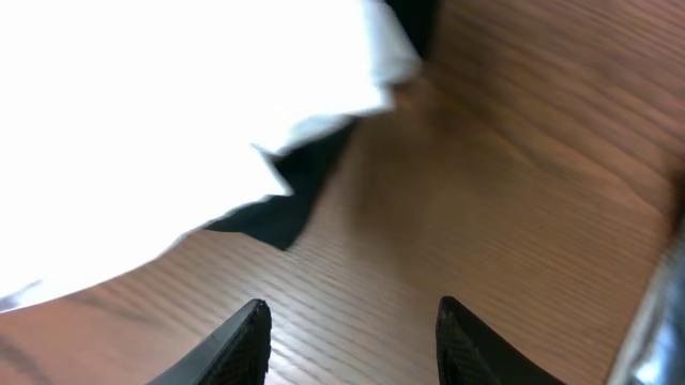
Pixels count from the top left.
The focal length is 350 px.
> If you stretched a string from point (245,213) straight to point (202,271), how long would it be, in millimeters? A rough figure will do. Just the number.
63
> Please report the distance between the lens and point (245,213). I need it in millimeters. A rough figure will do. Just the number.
169
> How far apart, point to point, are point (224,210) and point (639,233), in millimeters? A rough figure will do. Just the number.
231
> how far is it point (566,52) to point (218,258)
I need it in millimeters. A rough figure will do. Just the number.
244
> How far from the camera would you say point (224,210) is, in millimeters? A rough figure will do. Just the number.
144
